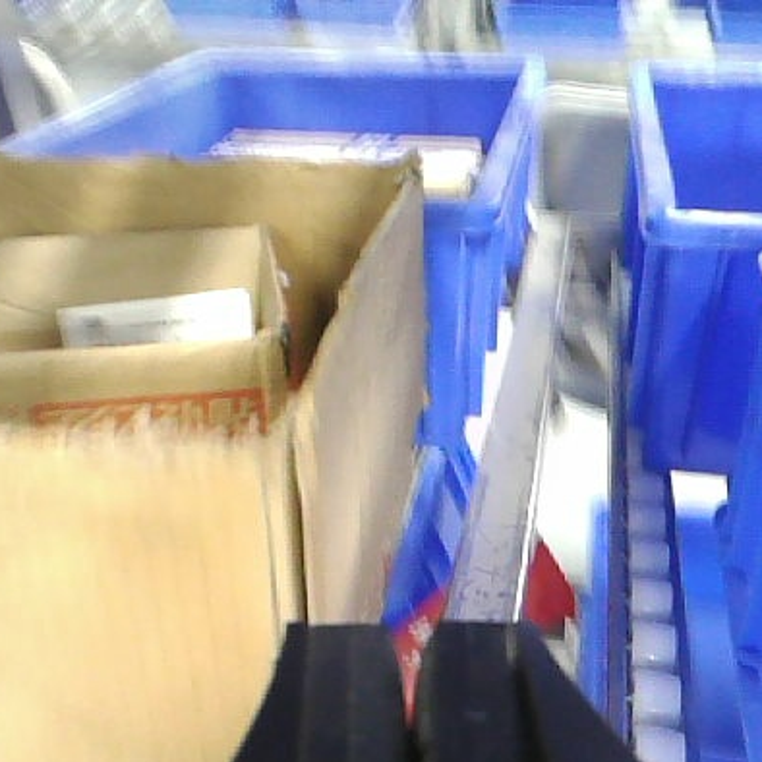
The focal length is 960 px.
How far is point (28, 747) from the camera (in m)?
0.313
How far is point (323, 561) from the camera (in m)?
0.312
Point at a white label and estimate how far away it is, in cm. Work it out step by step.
Location: (217, 314)
Edges: (61, 327), (252, 312)
Size in pixels = √((252 − 61)² + (327 − 312)²) = 192 px
Actual size ≈ 9.6 cm
Distance from the camera = focal length × actual size ÷ size in pixels = 960 × 9.6 ÷ 192 = 48.0 cm
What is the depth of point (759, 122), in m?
0.854
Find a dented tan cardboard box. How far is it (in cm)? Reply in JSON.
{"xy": [35, 617], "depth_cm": 28.3}
